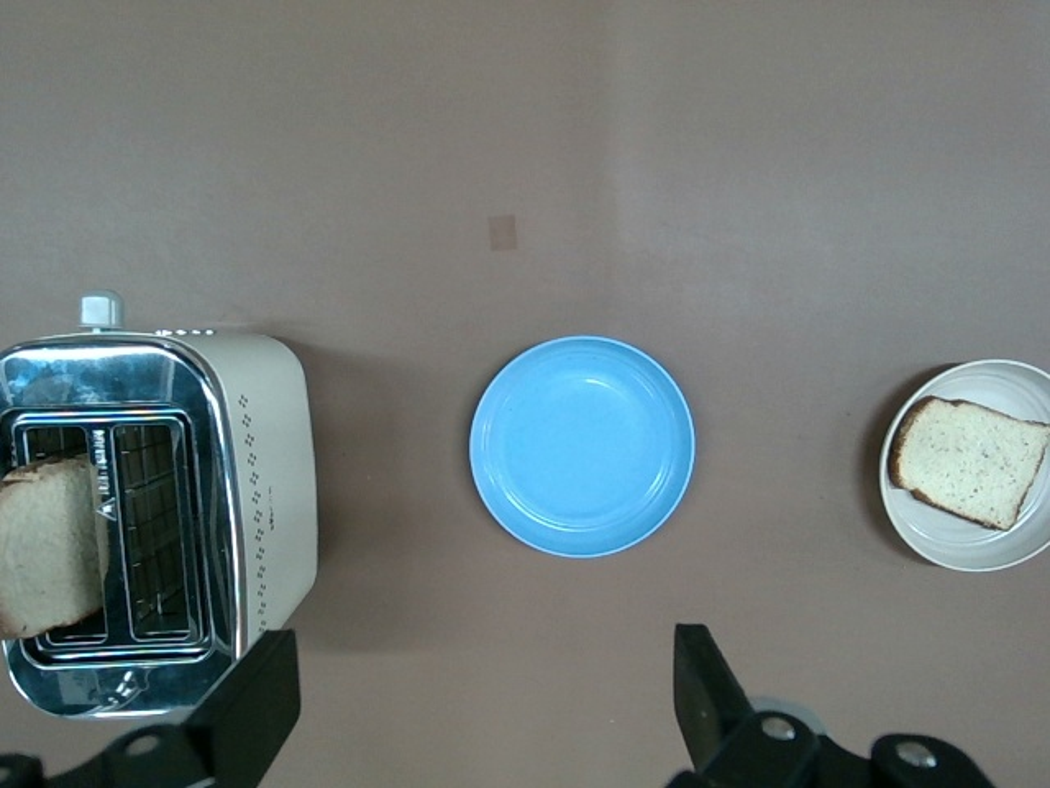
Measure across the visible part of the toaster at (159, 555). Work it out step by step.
Physical span ≈ 24.4 cm
Opposite edges: (155, 334), (162, 712)
Span in the image = sqrt((162 - 155)^2 + (712 - 334)^2) = 378 px
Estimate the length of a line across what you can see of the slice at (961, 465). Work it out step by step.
Physical span ≈ 9.9 cm
Opposite edges: (945, 509), (984, 408)
Span in the image = sqrt((984 - 945)^2 + (509 - 408)^2) = 108 px
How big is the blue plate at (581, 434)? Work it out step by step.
Physical span ≈ 19.7 cm
Opposite edges: (504, 524), (660, 368)
Span in the image = sqrt((660 - 504)^2 + (524 - 368)^2) = 221 px
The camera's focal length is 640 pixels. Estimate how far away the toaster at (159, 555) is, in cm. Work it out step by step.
Distance from the camera = focal length * physical span / span in the image = 640 * 24.4 / 378 = 41.3 cm
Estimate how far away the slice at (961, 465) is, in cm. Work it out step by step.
Distance from the camera = focal length * physical span / span in the image = 640 * 9.9 / 108 = 58.7 cm
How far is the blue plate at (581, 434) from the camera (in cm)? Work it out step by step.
Distance from the camera = focal length * physical span / span in the image = 640 * 19.7 / 221 = 57.0 cm
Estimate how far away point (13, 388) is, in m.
0.381
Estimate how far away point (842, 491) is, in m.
0.596
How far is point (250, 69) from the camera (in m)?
0.533
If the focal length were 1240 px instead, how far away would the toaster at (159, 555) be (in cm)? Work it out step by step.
Distance from the camera = focal length * physical span / span in the image = 1240 * 24.4 / 378 = 80.0 cm
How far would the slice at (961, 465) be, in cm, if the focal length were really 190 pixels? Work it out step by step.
Distance from the camera = focal length * physical span / span in the image = 190 * 9.9 / 108 = 17.4 cm
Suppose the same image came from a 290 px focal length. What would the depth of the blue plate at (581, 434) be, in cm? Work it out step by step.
Distance from the camera = focal length * physical span / span in the image = 290 * 19.7 / 221 = 25.9 cm
